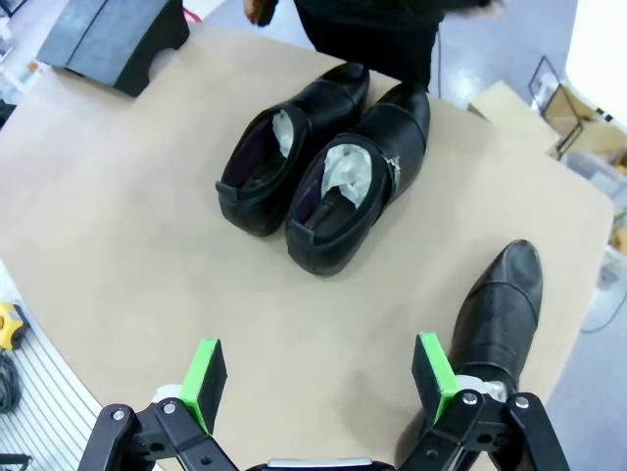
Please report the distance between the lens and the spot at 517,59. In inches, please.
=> 58.7
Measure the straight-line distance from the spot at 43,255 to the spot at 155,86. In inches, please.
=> 13.6
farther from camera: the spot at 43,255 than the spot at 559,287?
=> yes
